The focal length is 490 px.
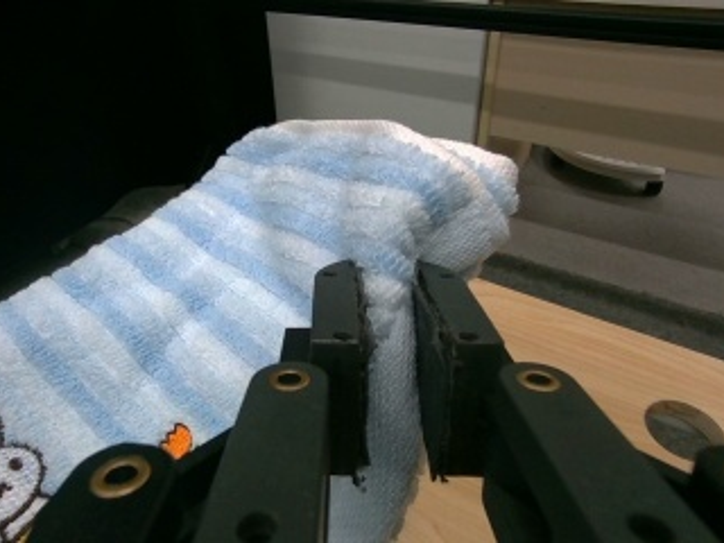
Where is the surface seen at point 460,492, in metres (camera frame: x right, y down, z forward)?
(0.062, 0.141, 0.315)

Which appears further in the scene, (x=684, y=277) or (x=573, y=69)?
(x=684, y=277)

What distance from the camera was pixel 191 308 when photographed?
12.5 cm

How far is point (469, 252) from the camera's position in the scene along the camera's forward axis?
0.128 metres

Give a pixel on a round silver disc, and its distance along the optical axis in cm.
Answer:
[679, 428], 34.8 cm

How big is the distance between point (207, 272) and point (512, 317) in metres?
0.349

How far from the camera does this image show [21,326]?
0.109 metres

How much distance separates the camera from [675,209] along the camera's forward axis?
1.615m

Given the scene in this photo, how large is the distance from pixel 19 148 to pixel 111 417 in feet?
4.619

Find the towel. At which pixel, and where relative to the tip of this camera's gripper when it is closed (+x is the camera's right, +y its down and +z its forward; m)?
[143, 329], offset (-0.057, 0.005, 0.003)

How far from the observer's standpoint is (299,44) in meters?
1.435

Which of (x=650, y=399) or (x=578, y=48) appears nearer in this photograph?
(x=650, y=399)

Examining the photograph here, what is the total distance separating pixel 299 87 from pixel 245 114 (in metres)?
0.235

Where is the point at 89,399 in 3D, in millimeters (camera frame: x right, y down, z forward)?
(-58, 27, 101)

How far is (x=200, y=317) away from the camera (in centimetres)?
12.2

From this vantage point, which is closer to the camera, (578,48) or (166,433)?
(166,433)

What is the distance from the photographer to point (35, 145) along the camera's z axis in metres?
1.227

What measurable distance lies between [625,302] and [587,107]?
499mm

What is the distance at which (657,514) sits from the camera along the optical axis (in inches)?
1.88
